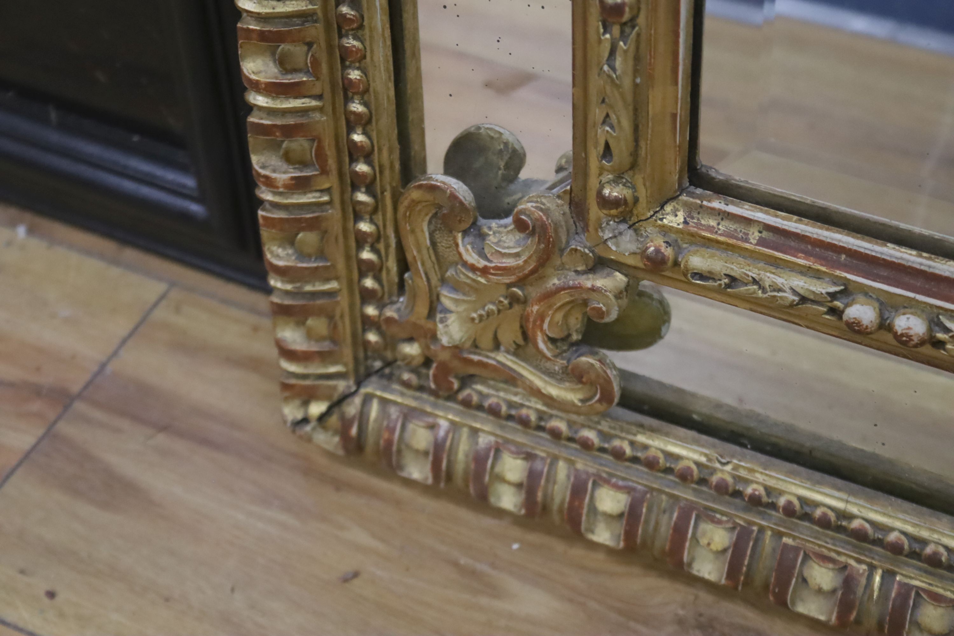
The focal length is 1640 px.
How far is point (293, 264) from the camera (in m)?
0.76
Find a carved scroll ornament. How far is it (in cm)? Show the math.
Pixel: (504, 298)
Edges: (399, 217), (618, 385)
Apparent size = √((618 − 399)² + (385 − 217)²) = 276 px
Real size ≈ 12.5 cm
Distance from the camera = focal length × real size ÷ apparent size = 1640 × 12.5 ÷ 276 = 74.3 cm
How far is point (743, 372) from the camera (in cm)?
75.2
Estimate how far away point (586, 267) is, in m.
0.72
